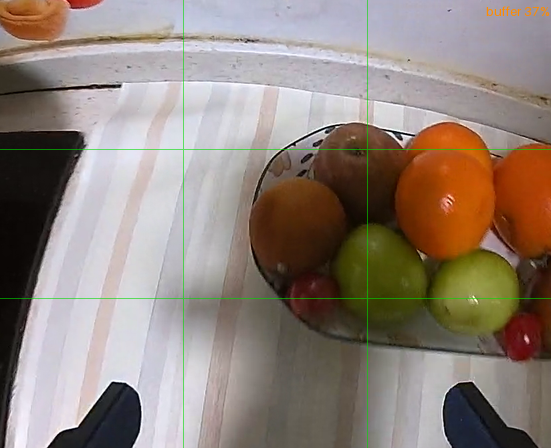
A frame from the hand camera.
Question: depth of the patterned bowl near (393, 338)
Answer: about 23.0 cm

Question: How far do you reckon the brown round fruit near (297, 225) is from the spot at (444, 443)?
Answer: about 17.3 cm

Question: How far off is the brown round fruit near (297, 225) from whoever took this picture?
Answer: about 21.8 cm

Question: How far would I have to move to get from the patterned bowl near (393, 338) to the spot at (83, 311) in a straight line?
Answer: about 20.7 cm

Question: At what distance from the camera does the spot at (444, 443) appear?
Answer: about 22.4 cm

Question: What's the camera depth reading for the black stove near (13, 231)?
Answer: about 28.0 cm

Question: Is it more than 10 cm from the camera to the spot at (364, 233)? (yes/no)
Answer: yes

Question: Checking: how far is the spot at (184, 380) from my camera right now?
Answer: about 24.1 cm

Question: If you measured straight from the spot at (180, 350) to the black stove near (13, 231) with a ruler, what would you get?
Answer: about 17.0 cm

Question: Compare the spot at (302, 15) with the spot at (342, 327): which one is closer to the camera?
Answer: the spot at (342, 327)

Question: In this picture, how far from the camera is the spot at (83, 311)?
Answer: about 25.9 cm

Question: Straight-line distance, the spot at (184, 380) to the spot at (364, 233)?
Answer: about 14.3 cm

